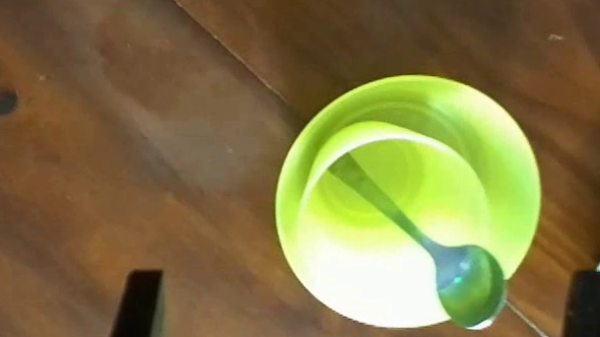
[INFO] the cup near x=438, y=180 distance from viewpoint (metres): 0.37
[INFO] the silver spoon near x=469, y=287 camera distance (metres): 0.29
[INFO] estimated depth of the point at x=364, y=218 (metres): 0.38
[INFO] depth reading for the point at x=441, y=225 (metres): 0.36
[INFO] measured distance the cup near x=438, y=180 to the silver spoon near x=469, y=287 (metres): 0.09
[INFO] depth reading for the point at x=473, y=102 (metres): 0.34
